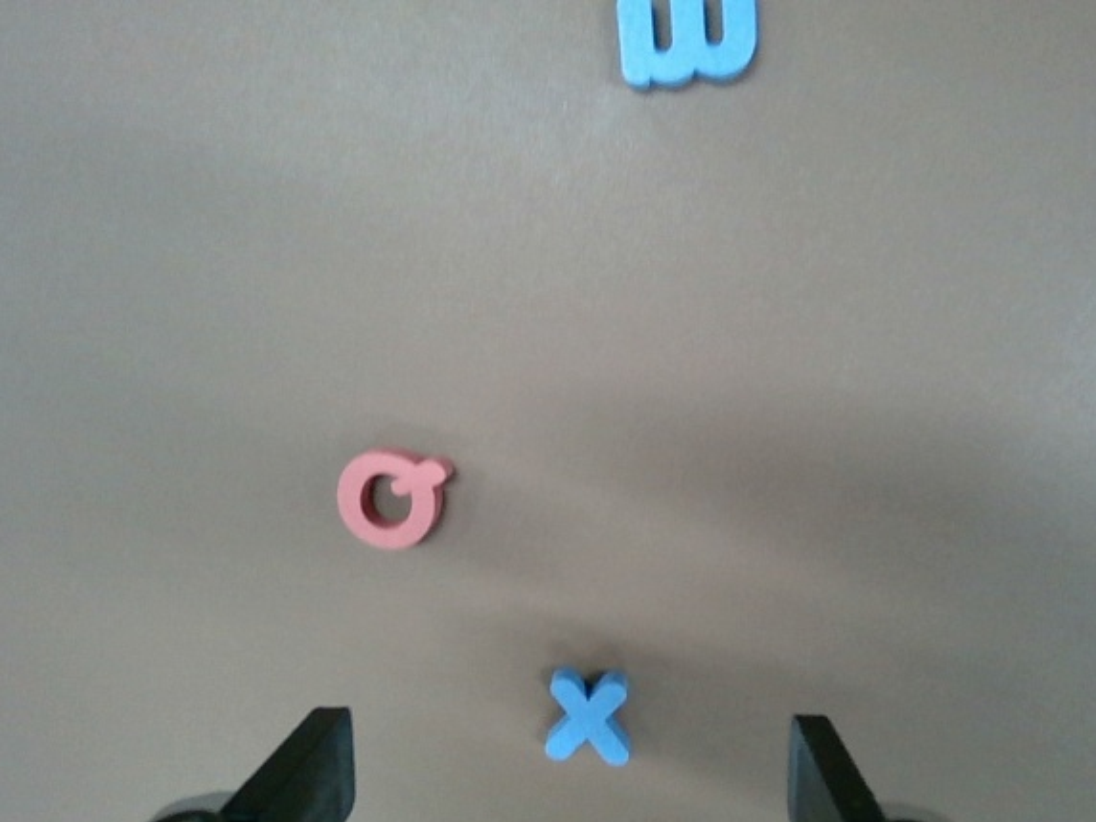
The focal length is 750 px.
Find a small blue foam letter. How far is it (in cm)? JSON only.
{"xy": [692, 56], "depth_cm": 19.8}
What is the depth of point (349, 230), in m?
0.226
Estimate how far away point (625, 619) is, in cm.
24.8
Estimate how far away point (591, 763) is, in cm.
26.2
